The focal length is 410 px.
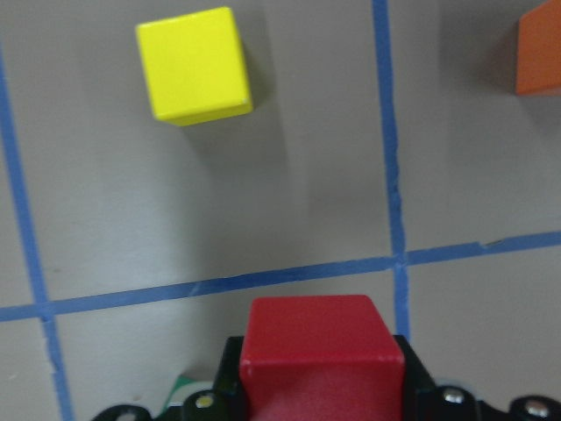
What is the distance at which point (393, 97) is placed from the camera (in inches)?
10.24

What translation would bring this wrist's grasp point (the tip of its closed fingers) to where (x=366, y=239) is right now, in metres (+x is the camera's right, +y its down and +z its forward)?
(0.044, -0.039, 0.112)

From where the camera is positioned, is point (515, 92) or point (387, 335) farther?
point (515, 92)

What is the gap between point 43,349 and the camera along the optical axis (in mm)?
280

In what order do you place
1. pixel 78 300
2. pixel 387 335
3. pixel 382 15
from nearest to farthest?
pixel 387 335 → pixel 382 15 → pixel 78 300

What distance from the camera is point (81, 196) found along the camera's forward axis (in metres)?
0.267

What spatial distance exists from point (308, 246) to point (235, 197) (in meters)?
0.058

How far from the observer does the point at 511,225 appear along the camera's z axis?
272mm

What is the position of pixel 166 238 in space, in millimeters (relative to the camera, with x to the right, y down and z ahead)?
(-77, 17, 271)

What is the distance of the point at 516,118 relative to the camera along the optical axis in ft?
0.861

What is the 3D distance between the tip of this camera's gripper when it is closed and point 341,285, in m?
0.119

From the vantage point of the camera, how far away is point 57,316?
0.910ft

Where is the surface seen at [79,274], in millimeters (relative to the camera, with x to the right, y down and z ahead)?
(-137, 42, 273)

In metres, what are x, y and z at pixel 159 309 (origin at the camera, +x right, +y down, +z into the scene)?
(-0.084, 0.066, 0.277)

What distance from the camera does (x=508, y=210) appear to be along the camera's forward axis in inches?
10.65

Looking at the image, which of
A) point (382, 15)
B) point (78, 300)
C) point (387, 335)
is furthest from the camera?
point (78, 300)

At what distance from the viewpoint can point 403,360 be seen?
12.1 centimetres

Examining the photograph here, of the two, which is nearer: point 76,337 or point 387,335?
point 387,335

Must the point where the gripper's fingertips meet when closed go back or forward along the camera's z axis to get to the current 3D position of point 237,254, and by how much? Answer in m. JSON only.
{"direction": "forward", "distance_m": 0.112}

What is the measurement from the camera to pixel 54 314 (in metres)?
0.277

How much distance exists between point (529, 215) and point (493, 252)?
33mm

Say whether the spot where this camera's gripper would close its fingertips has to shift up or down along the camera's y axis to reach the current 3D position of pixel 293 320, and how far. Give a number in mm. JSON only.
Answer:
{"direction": "up", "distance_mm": 20}

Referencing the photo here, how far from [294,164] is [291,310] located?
13.4 cm

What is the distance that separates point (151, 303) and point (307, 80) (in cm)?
18.1

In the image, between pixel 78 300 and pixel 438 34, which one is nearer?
pixel 438 34

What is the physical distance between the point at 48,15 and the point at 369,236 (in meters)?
0.247

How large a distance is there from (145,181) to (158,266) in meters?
0.057
